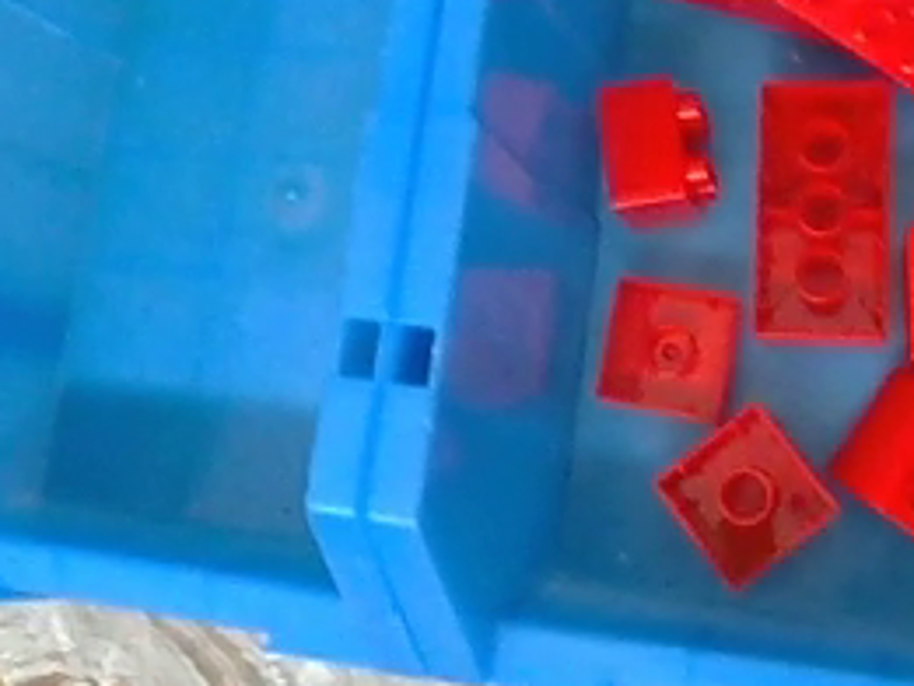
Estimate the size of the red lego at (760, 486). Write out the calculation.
True span ≈ 3.2 cm
Edges: (691, 538), (800, 456)
Apparent span = √((800 - 691)² + (538 - 456)²) = 136 px
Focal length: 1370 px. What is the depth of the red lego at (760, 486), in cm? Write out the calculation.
Depth = focal length · true span / apparent span = 1370 · 3.2 / 136 = 32.2 cm
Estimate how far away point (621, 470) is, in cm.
34.8
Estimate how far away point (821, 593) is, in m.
0.332
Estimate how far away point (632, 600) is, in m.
0.332
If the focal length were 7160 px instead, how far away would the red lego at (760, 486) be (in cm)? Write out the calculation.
Depth = focal length · true span / apparent span = 7160 · 3.2 / 136 = 168.5 cm
